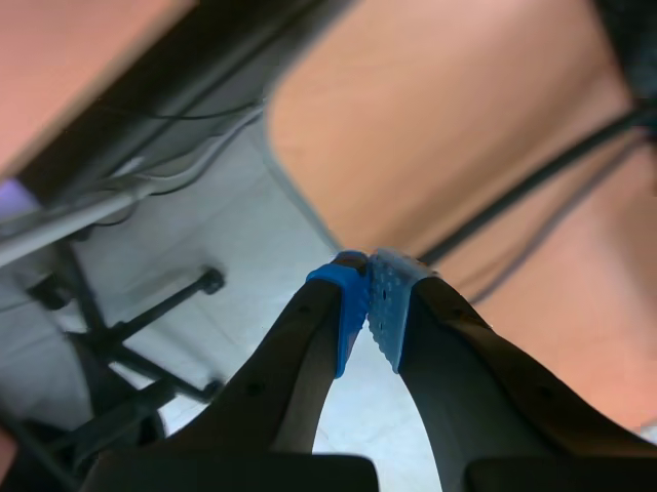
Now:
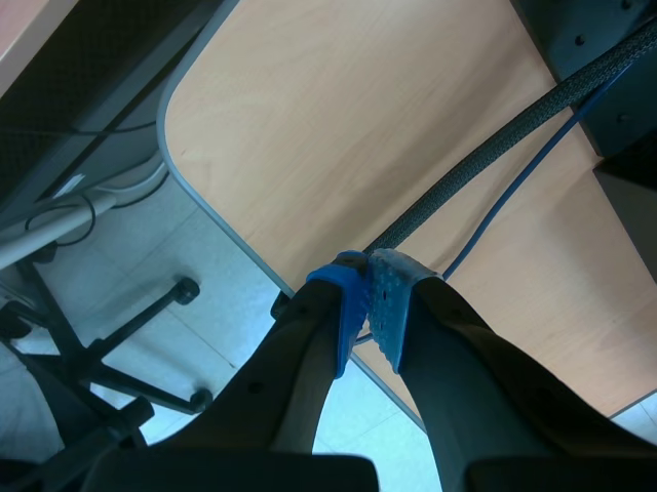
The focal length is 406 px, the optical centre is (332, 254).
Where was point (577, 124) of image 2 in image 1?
[649, 141]
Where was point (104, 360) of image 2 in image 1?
[125, 342]
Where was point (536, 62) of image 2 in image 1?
[613, 82]
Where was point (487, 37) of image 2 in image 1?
[571, 56]
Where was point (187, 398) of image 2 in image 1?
[201, 387]
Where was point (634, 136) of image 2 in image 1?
out of view
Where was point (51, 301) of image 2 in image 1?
[83, 280]
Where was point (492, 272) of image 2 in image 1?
[548, 274]
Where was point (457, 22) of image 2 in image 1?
[545, 41]
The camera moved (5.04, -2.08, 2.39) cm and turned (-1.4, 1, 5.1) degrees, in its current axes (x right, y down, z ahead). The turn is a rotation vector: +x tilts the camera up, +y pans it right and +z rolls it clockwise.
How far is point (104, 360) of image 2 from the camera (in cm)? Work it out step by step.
Match in image 1: (125, 342)
Lens distortion: small
Corrected for the turn = (125, 342) rotated by (1.4, -1, -5.1) degrees = (125, 351)
Parallax in x = 125 - 104 = 21 px
Pixels from centre = 125 - 332 = -207 px
Depth = (focal length × move right - pixels from centre × move ahead) / parallax = (406 × 5.04 - (-207) × 2.39) / 21 = (2046.24 - (-494.73)) / 21 = 2540.97 / 21 = 121.0 cm
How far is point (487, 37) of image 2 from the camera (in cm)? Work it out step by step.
Match in image 1: (571, 56)
Lens distortion: small
Corrected for the turn = (571, 56) rotated by (1.4, -1, -5.1) degrees = (546, 25)
Parallax in x = 546 - 487 = 59 px
Pixels from centre = 546 - 332 = 214 px
Depth = (focal length × move right - pixels from centre × move ahead) / parallax = (406 × 5.04 - 214 × 2.39) / 59 = (2046.24 - 511.46) / 59 = 1534.78 / 59 = 26.0 cm
